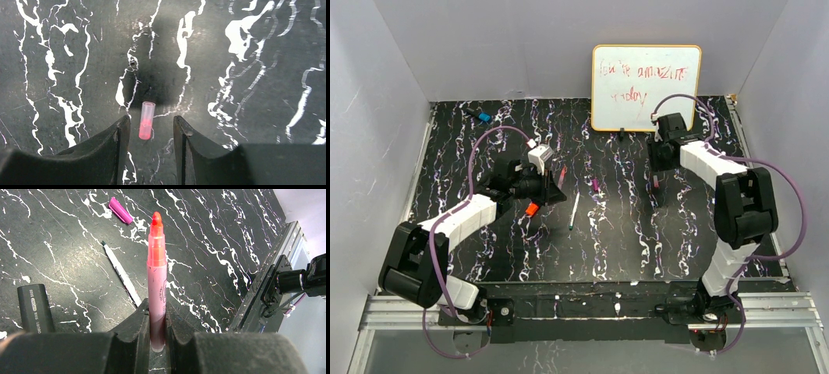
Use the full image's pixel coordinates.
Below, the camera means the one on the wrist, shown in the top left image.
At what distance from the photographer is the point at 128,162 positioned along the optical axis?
211mm

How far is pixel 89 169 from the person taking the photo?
61mm

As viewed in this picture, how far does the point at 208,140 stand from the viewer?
0.09 m

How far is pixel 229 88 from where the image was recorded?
192 mm

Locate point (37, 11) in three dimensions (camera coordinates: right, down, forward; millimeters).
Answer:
(-112, -72, 161)

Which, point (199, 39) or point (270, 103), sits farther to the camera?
point (270, 103)

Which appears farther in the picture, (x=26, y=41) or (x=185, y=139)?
(x=26, y=41)

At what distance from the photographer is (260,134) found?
0.21m

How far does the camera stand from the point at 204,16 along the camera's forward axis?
171mm

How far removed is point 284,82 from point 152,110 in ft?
0.47

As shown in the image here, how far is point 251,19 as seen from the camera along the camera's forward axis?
174 millimetres

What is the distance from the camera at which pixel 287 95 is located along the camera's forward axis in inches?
7.81

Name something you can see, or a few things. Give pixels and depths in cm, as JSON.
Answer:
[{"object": "tabletop", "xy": [242, 58], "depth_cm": 18.4}, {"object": "small pink cap", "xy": [146, 120], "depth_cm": 18.5}]

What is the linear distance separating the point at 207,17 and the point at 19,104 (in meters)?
0.21

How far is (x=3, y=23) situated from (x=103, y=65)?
95 millimetres

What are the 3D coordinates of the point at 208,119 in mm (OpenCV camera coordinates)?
(50, 29, 201)

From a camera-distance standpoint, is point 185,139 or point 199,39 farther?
point 199,39

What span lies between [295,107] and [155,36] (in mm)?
173
